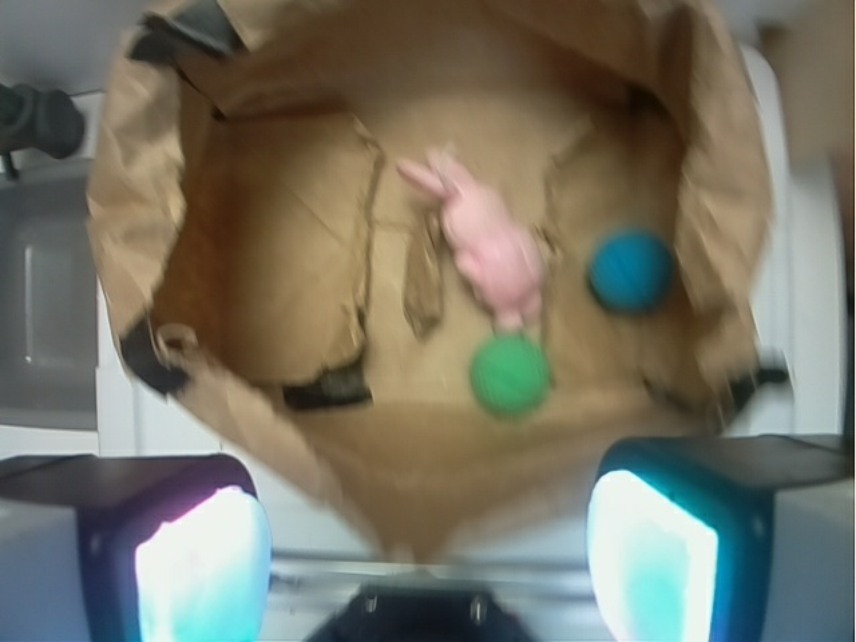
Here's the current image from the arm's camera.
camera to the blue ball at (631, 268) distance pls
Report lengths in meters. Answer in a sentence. Measured from the camera, the blue ball at (631, 268) is 0.207 meters away.
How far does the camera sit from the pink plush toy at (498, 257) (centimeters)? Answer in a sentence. The distance from the camera to the pink plush toy at (498, 257) is 21.2 centimeters.
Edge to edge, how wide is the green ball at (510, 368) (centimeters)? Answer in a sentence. The real width of the green ball at (510, 368) is roughly 3.8 centimeters.
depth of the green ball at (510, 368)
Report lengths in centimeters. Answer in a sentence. From the lens, the green ball at (510, 368) is about 21.1 centimeters away.
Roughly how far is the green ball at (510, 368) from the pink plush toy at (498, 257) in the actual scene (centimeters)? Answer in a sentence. The distance separating the green ball at (510, 368) and the pink plush toy at (498, 257) is roughly 5.4 centimeters.
